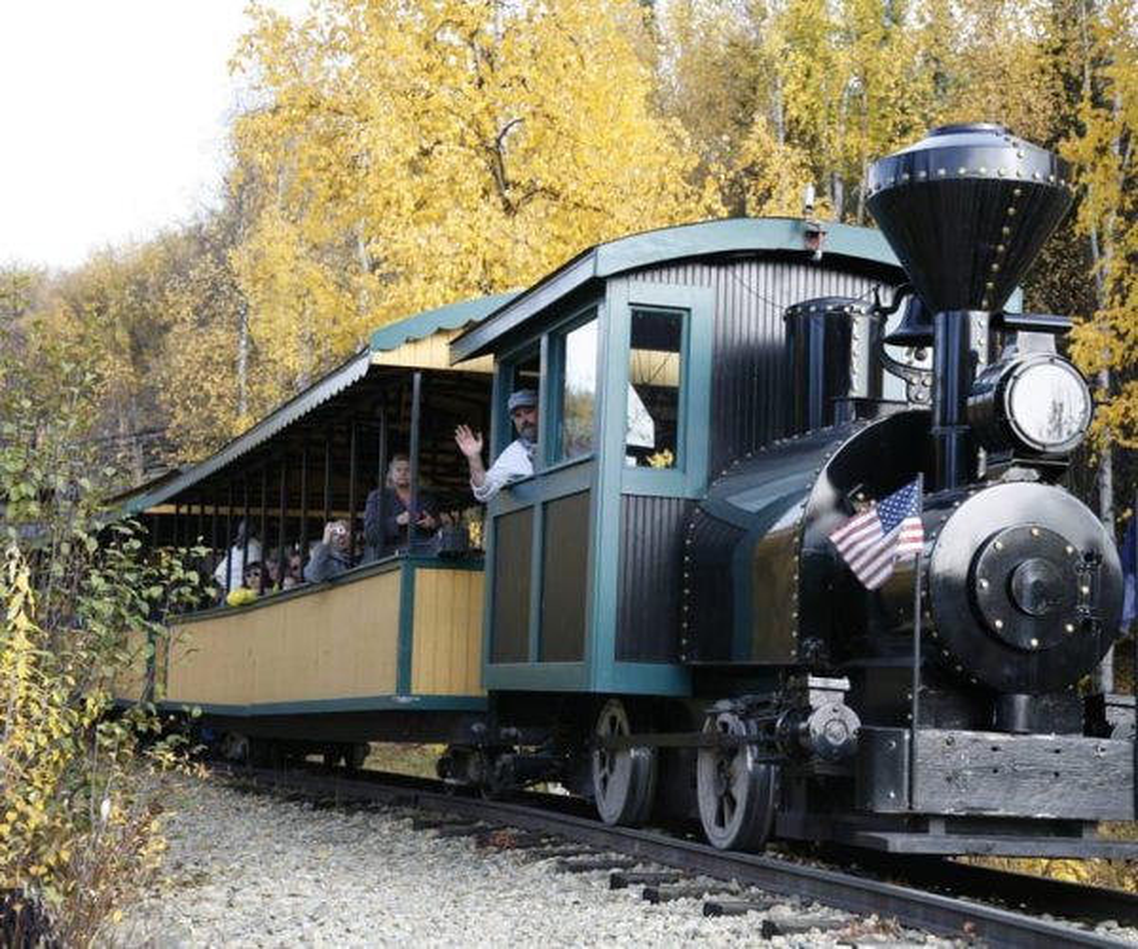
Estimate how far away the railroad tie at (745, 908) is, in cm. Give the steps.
Opposite edges: (701, 907), (774, 906)
Actual span ≈ 26.6 cm
Apparent span = √((774 - 701)² + (907 - 906)²) = 73 px
Focal length ≈ 1800 px
Distance from the camera = focal length × actual span / apparent span = 1800 × 26.6 / 73 = 655.9 cm
